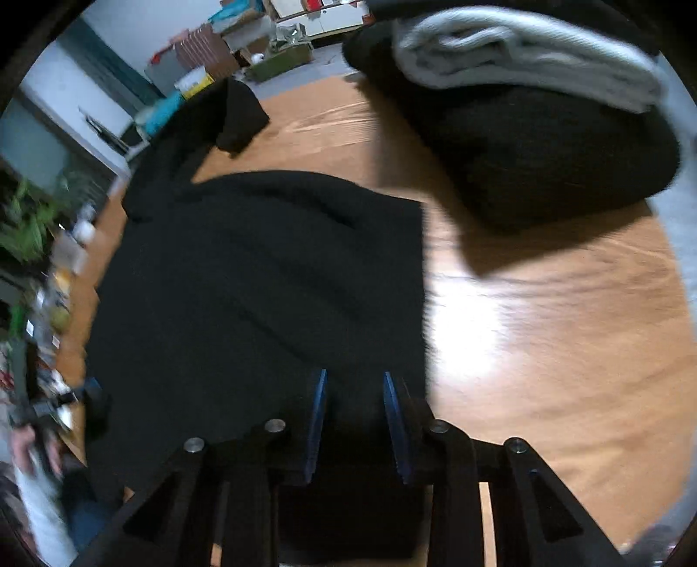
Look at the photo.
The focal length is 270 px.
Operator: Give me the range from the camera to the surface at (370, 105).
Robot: Its depth is about 18.3 inches.
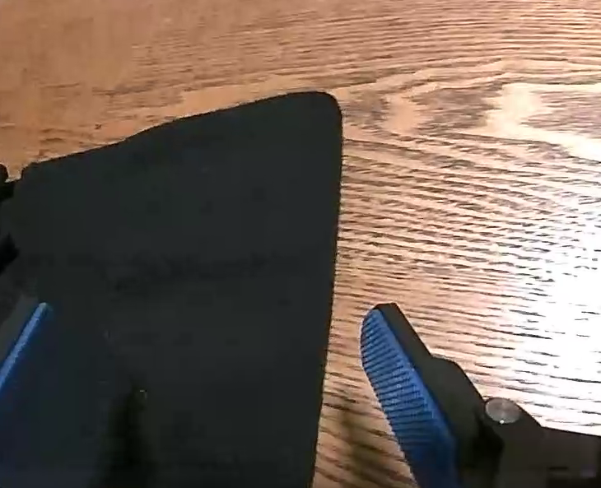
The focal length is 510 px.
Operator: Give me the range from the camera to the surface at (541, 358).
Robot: Its depth is about 6.9 inches.
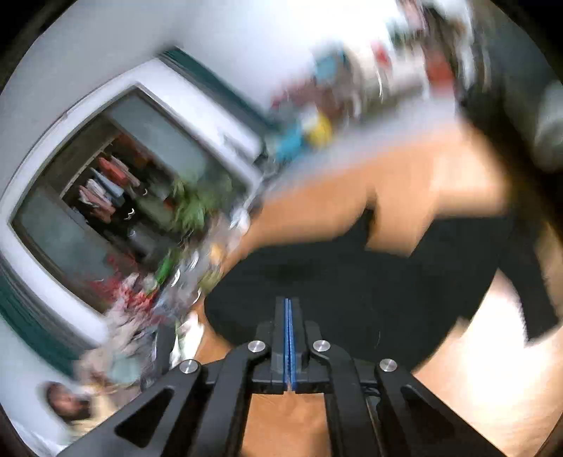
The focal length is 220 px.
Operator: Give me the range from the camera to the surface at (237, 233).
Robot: Its depth is about 29.7 inches.
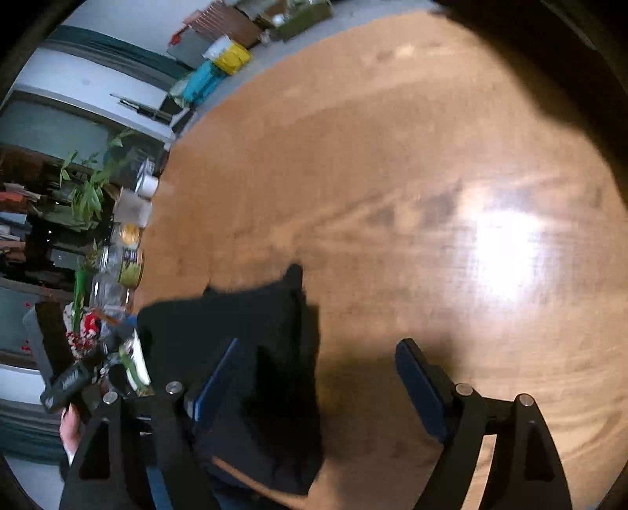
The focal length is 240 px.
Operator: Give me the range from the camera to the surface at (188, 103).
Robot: Its depth is about 79.2 inches.
